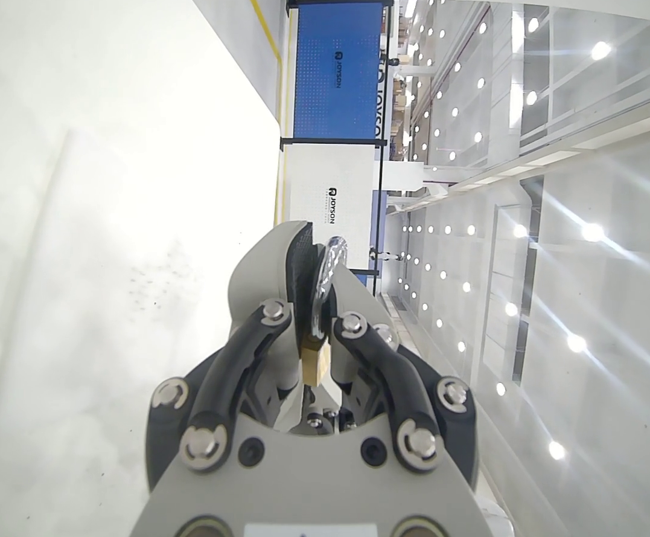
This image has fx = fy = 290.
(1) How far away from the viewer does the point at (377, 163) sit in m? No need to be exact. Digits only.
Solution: 2.9
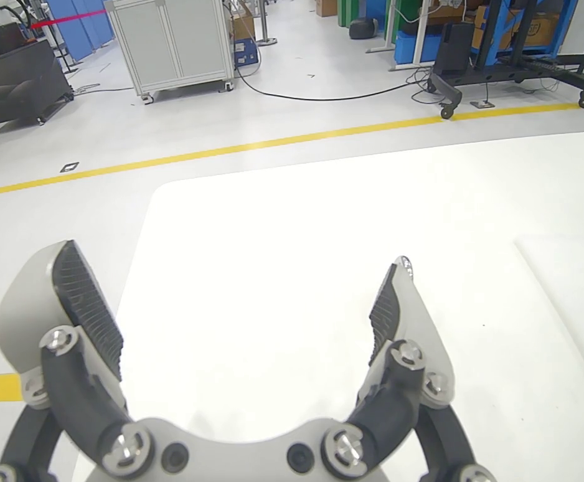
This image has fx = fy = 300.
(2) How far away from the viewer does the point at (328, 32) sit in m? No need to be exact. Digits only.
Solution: 4.1
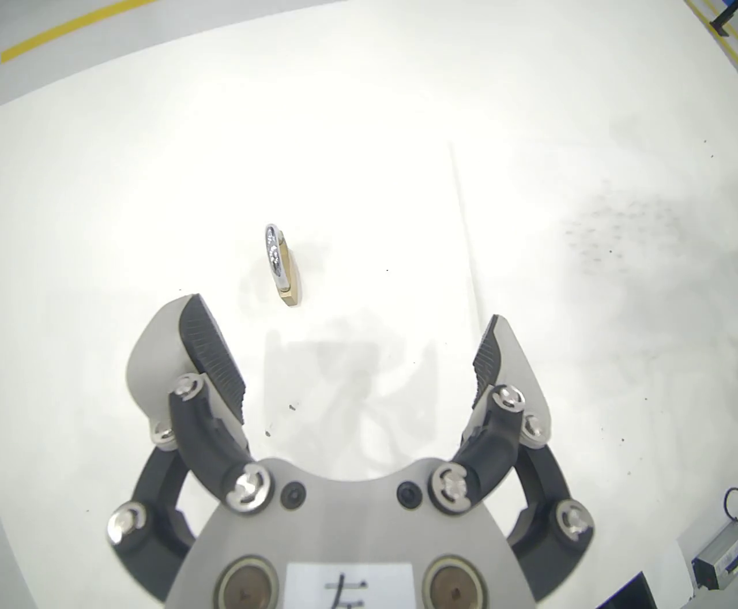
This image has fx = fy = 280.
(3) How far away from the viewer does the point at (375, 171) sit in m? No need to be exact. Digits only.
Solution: 0.2
